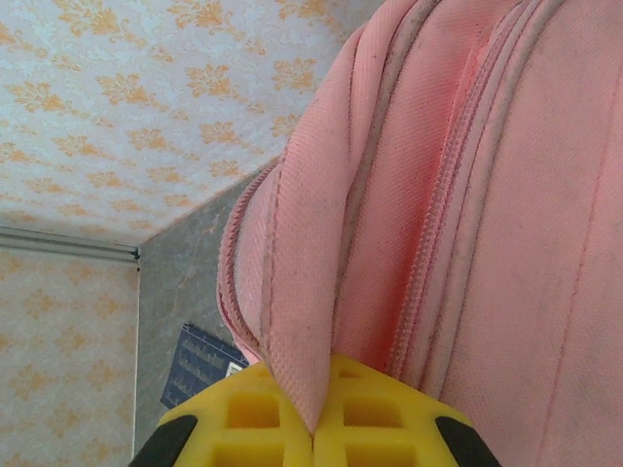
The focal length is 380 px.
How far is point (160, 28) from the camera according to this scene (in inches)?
13.71

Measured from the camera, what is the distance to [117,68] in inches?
15.25

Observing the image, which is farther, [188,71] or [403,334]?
[188,71]

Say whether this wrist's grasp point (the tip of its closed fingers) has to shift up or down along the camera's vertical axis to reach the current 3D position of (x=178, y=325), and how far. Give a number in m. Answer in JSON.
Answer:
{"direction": "down", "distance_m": 0.132}

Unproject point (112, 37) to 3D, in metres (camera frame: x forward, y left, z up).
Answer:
(0.352, 0.190, 0.180)

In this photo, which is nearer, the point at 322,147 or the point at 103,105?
the point at 322,147

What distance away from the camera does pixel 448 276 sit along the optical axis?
10.4cm

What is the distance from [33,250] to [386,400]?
2.888ft

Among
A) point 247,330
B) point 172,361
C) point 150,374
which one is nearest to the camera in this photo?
point 247,330

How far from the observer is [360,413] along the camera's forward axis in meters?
0.07

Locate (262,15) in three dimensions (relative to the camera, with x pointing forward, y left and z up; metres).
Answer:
(0.347, 0.049, 0.198)

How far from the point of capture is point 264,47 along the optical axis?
38.1 centimetres

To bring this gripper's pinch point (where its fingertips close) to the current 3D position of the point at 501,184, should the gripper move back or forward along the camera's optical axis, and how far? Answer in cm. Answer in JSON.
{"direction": "forward", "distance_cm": 2.2}

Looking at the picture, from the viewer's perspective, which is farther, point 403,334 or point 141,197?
point 141,197

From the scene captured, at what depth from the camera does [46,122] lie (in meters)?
0.45

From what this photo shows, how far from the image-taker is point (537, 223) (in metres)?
0.12

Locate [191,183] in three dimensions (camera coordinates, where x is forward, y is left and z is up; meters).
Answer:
(0.624, 0.204, 0.077)

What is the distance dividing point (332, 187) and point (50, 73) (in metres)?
0.44

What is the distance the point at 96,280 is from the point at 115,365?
185 mm

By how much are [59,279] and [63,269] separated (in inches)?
0.93

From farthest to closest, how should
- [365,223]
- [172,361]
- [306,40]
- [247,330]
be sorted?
[172,361] > [306,40] > [365,223] > [247,330]

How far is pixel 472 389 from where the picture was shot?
0.334 feet

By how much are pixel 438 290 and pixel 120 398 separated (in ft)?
2.89

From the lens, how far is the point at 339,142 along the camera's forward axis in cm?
8.1

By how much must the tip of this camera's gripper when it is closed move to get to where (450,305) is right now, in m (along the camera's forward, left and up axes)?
(0.009, -0.036, 0.015)

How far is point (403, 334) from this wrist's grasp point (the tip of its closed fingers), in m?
0.03

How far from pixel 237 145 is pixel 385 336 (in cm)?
47.9
